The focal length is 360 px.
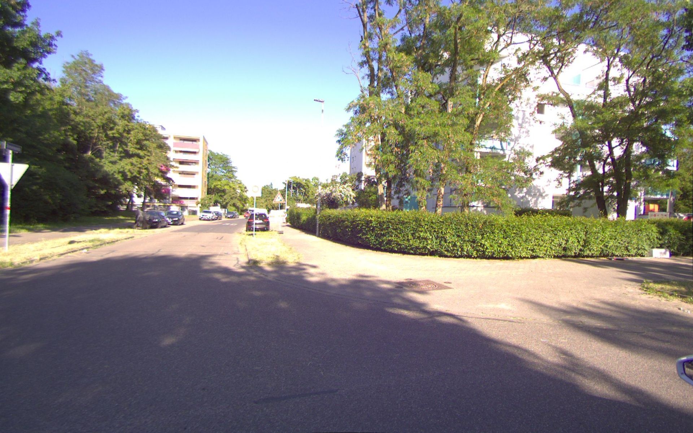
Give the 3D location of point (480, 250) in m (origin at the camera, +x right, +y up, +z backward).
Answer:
(4.61, -1.05, -12.49)

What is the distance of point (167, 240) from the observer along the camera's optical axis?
1724 centimetres

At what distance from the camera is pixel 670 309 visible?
6.70m

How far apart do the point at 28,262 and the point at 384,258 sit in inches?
411

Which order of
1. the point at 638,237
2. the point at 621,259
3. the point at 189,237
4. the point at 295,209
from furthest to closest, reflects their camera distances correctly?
1. the point at 295,209
2. the point at 189,237
3. the point at 638,237
4. the point at 621,259

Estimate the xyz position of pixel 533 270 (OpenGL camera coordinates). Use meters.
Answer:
(5.33, -1.41, -10.25)

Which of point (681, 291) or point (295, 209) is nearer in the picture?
point (681, 291)

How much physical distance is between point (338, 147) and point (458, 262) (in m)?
9.39

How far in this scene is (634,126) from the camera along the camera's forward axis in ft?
62.9

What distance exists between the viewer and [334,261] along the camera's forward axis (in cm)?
1115

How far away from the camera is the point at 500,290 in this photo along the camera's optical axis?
7762 millimetres

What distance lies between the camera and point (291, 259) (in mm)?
11716

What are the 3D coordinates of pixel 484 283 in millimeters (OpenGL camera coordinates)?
(3224, -1466, -8436)

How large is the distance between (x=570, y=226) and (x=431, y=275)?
7392 mm

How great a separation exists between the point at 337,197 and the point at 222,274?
1606 inches

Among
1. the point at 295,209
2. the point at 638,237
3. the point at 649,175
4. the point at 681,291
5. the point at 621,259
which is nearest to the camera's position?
the point at 681,291

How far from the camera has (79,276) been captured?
793cm

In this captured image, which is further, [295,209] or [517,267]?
[295,209]

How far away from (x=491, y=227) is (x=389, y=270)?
453 centimetres

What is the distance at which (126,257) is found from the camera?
11080 mm

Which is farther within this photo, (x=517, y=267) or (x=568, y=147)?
(x=568, y=147)

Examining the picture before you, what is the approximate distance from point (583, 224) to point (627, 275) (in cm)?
392

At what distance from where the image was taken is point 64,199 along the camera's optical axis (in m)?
25.0
